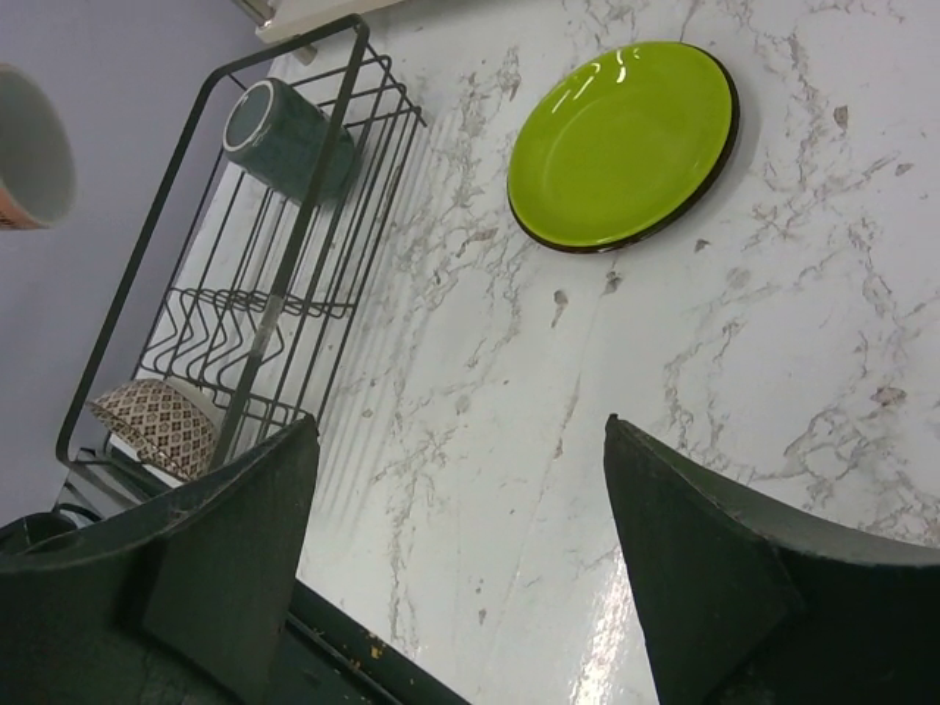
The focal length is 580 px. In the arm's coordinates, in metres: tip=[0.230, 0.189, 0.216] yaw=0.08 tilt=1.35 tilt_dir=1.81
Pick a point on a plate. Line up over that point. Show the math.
Plate: at (627, 140)
Where the gripper would land: (683, 526)
Error right in the picture ≈ 0.010 m (as if seen from straight overhead; perspective puts the point's pixel left of the landing spot)
Error up in the picture ≈ 0.247 m
Picture right, in the arm's axes = (cos(yaw), sin(yaw)) = (cos(0.08), sin(0.08)) = (0.997, 0.080)
Picture up, in the arm's axes = (-sin(yaw), cos(yaw)) = (-0.080, 0.997)
Move = error right * picture right + error up * picture up = 0.010 * (0.997, 0.080) + 0.247 * (-0.080, 0.997) = (-0.010, 0.247) m
New position = tip + move = (0.230, 0.189) + (-0.010, 0.247) = (0.220, 0.436) m
Distance to move = sqrt((-0.010)^2 + 0.247^2) = 0.247 m
Lined up before moving (within 0.02 m)? 0.247 >= 0.02, so no
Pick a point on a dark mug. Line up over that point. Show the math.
Dark mug: at (275, 131)
Where the gripper would land: (683, 526)
Error right in the picture ≈ -0.253 m
Error up in the picture ≈ 0.333 m
Picture right, in the arm's axes = (cos(yaw), sin(yaw)) = (cos(0.08), sin(0.08)) = (0.997, 0.080)
Picture up, in the arm's axes = (-sin(yaw), cos(yaw)) = (-0.080, 0.997)
Move = error right * picture right + error up * picture up = -0.253 * (0.997, 0.080) + 0.333 * (-0.080, 0.997) = (-0.279, 0.312) m
New position = tip + move = (0.230, 0.189) + (-0.279, 0.312) = (-0.049, 0.501) m
Distance to move = sqrt((-0.279)^2 + 0.312^2) = 0.419 m
Lined up before moving (within 0.02 m)? 0.419 >= 0.02, so no
